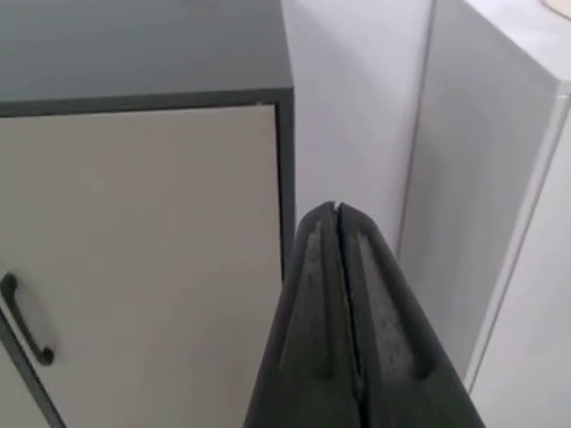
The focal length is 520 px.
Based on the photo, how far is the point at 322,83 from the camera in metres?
0.590

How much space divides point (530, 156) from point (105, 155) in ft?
0.961

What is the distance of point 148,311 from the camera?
408mm

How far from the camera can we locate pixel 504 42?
1.315 feet

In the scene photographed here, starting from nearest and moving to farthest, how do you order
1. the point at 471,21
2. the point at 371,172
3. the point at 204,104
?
the point at 204,104 < the point at 471,21 < the point at 371,172

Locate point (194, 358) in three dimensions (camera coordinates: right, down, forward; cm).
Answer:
(-7.8, 12.5, 44.3)

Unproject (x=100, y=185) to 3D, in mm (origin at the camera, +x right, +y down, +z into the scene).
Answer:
(-121, -18, 345)

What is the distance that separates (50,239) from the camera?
365 mm

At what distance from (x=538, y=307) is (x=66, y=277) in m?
0.388

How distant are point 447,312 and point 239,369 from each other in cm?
22.3

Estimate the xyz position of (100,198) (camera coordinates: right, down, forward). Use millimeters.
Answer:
(-123, -10, 350)

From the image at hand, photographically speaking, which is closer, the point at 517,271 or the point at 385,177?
the point at 517,271

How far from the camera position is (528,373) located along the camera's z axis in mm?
492

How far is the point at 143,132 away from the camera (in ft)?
1.076

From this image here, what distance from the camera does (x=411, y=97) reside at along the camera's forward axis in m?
0.603

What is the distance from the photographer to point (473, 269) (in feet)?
1.523

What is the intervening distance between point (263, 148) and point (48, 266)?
18.1 centimetres

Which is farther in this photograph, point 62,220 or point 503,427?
point 503,427

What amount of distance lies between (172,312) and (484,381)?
30.9cm

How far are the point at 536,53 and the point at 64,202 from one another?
0.344 m

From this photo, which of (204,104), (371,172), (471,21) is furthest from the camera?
(371,172)

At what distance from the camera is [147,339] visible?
427 mm

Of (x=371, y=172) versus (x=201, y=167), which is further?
(x=371, y=172)
